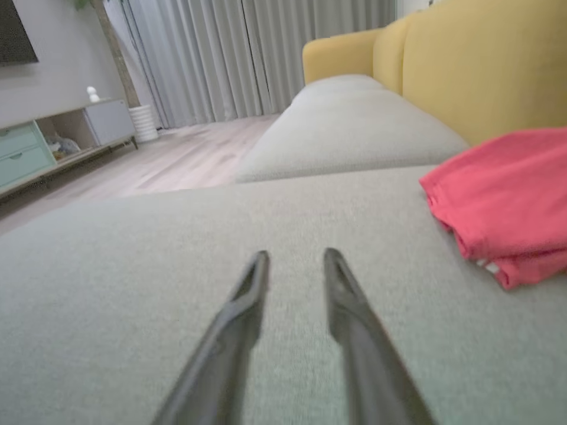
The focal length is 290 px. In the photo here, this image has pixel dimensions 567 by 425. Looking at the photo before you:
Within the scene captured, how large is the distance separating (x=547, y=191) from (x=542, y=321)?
0.110 metres

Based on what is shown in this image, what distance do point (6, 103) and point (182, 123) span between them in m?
1.984

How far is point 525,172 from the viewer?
240mm

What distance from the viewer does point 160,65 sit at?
3.695m

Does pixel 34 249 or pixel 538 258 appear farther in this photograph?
pixel 34 249

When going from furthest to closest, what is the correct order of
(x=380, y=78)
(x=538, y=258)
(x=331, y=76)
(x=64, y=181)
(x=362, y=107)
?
(x=331, y=76), (x=64, y=181), (x=380, y=78), (x=362, y=107), (x=538, y=258)

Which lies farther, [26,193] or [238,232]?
[26,193]

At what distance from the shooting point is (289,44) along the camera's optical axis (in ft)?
11.134

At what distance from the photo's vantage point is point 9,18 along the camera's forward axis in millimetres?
2141

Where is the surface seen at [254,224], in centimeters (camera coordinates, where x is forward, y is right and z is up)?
(33.2, -3.3, -1.3)

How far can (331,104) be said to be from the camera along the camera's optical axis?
45.19 inches

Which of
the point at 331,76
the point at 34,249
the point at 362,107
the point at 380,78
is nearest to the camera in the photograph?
the point at 34,249

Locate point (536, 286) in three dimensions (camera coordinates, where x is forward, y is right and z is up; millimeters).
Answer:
(191, 177, -51)

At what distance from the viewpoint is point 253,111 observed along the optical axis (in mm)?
3778

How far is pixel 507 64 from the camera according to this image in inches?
20.92

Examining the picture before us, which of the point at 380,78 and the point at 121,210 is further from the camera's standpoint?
the point at 380,78

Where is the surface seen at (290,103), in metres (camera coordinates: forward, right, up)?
(3.662, 0.085, 1.329)

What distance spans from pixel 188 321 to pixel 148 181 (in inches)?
77.01

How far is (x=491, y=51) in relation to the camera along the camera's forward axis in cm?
58.7

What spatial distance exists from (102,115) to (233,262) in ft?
9.521

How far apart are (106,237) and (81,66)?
3.278m

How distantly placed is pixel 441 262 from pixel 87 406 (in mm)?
273

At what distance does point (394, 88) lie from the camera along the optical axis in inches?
62.33
